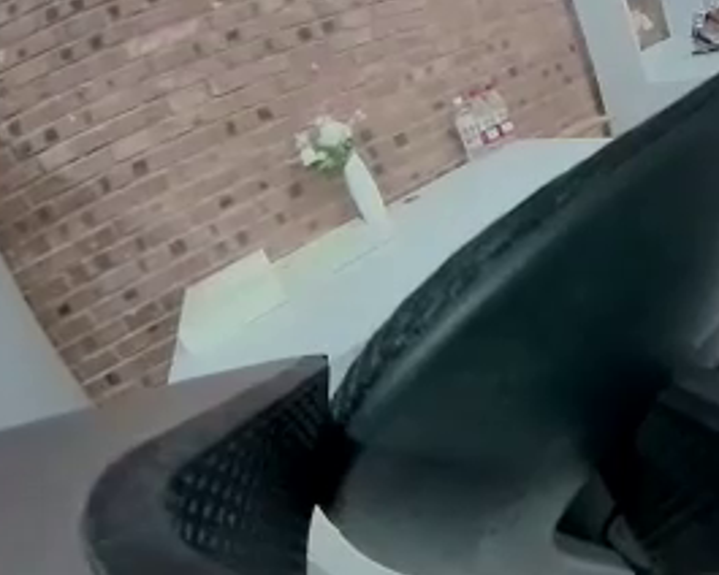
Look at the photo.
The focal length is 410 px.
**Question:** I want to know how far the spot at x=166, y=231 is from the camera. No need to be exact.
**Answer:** 116 cm

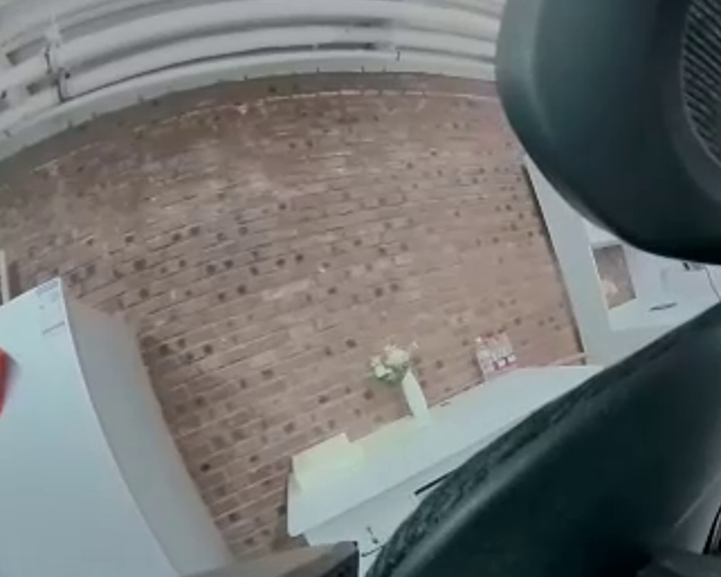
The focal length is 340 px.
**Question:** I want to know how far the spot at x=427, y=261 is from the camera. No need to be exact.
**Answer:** 173 cm

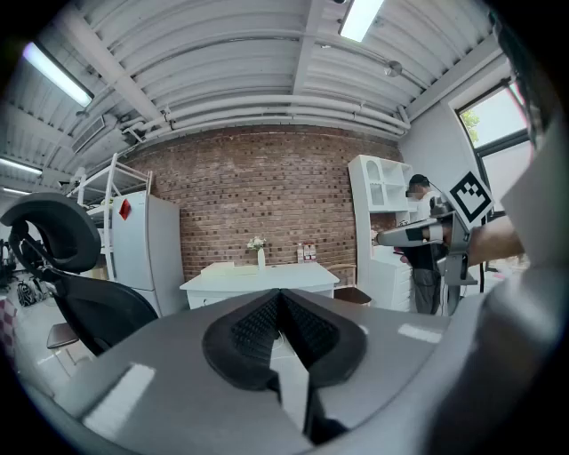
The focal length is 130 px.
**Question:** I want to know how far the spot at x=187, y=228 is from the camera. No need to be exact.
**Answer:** 145 cm

